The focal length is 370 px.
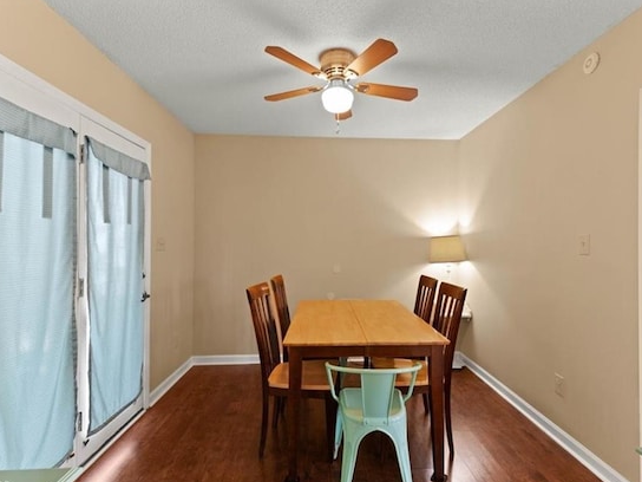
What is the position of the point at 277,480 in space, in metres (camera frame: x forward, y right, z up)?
(2.03, -0.23, -1.31)

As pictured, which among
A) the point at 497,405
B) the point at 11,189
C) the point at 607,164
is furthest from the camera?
the point at 497,405

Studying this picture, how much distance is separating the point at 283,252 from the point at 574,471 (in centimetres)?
303

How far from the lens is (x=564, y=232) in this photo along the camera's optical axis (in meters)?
2.35

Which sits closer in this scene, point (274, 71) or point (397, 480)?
point (397, 480)

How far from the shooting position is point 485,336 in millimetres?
3489

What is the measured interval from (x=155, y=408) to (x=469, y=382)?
9.04 ft

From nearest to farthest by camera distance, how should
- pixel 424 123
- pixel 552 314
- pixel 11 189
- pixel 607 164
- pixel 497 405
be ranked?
pixel 11 189 → pixel 607 164 → pixel 552 314 → pixel 497 405 → pixel 424 123

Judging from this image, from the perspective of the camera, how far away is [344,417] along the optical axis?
5.98ft

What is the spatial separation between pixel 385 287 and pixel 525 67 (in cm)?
250

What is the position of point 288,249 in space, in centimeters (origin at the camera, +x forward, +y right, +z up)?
(412, -35, -10)

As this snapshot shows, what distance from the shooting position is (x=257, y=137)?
4119mm

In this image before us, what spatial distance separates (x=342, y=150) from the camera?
417 centimetres

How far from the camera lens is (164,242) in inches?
133

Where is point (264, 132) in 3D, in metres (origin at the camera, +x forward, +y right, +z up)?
(4.00, -0.60, 1.16)

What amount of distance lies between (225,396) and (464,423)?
1933mm

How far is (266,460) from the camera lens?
222 centimetres

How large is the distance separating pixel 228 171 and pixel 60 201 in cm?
220

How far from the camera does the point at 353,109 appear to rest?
10.8 feet

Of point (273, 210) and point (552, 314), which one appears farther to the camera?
point (273, 210)

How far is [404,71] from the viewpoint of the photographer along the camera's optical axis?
255cm

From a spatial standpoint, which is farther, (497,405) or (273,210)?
(273,210)

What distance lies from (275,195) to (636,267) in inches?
126
